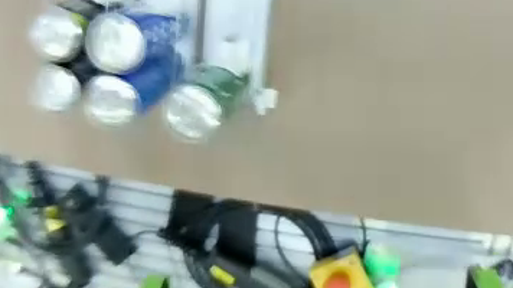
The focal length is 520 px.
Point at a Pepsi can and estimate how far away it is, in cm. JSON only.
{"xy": [124, 39], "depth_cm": 40.9}
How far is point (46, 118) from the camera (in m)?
0.597
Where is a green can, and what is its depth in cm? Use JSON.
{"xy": [198, 105], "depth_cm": 42.4}
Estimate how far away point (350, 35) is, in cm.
53.9
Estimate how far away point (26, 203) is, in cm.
79.3
